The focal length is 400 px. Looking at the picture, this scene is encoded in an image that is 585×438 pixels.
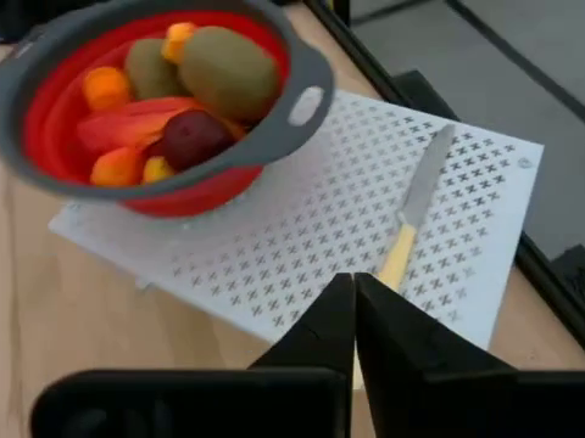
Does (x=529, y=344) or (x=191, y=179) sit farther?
(x=529, y=344)

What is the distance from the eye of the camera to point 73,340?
1.332ft

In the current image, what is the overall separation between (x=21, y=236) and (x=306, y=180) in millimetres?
383

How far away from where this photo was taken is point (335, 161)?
1.005ft

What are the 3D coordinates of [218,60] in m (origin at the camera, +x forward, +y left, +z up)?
(0.250, 0.046, 0.100)

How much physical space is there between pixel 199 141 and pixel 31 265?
0.350m

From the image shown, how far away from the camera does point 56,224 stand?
313mm

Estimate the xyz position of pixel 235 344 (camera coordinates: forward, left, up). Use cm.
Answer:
(38.1, 5.4, -12.2)

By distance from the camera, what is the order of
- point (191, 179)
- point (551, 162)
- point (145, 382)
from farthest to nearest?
point (551, 162), point (191, 179), point (145, 382)

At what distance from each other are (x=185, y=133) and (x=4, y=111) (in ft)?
0.426

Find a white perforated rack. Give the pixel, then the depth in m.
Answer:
[323,231], 0.276 m

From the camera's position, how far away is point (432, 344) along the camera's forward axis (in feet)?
0.209

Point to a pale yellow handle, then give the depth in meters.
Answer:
(397, 259), 0.247 meters

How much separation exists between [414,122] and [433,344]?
283 millimetres

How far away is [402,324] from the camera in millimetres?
72

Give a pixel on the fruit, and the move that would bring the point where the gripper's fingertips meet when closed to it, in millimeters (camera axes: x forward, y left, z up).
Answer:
[223, 73], offset (142, 59, 111)

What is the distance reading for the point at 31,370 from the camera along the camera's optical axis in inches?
15.57

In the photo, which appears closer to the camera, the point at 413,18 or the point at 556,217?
the point at 556,217

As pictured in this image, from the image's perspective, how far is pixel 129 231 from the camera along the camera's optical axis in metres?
0.296

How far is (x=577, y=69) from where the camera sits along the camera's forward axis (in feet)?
5.509
